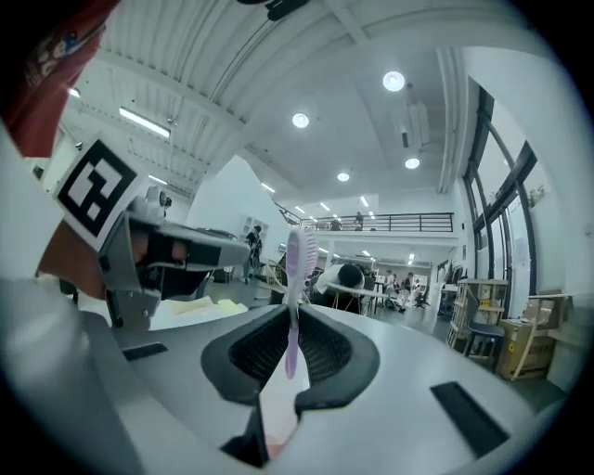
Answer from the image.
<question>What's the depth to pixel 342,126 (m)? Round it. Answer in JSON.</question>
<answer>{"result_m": 3.72}</answer>
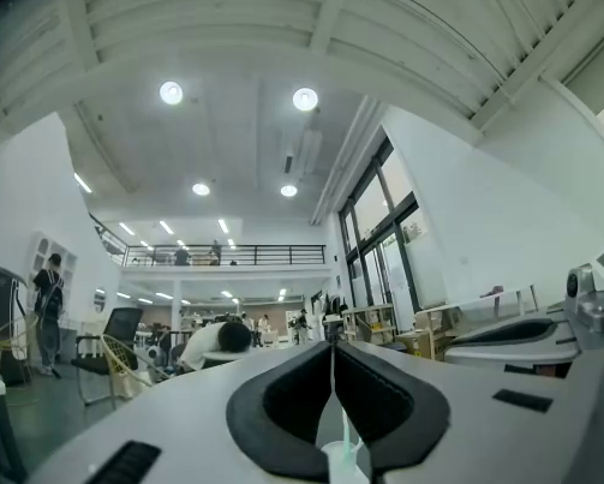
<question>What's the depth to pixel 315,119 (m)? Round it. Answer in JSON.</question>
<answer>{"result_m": 3.94}</answer>
